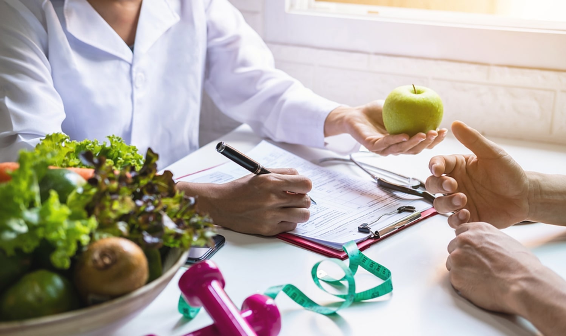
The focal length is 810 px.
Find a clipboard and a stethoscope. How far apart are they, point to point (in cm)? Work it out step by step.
Clipboard: at (342, 253), depth ≈ 90.2 cm
Stethoscope: at (384, 183), depth ≈ 108.4 cm
Offset across the image ≈ 10.2 cm
Depth offset = 108.4 − 90.2 = 18.2 cm
Distance = √(offset across the image² + depth offset²) = √(10.2² + 18.2²) = 20.9 cm
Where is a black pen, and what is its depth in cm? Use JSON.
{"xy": [243, 161], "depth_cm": 96.8}
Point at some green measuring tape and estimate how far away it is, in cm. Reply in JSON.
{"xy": [330, 280], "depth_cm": 85.3}
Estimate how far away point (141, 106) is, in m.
1.23
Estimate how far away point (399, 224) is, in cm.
96.9
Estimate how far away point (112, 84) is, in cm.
117.1
